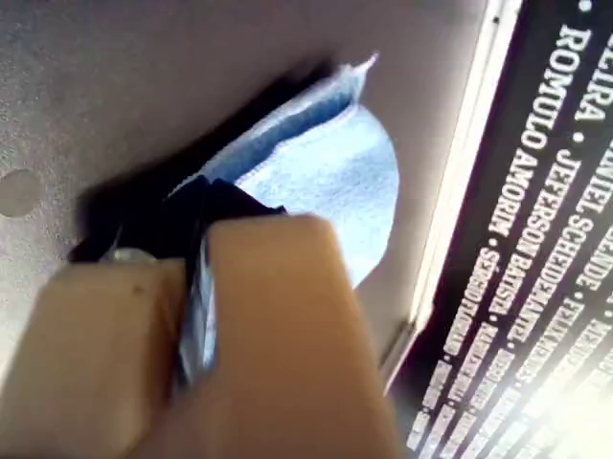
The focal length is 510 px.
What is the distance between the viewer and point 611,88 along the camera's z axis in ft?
1.623
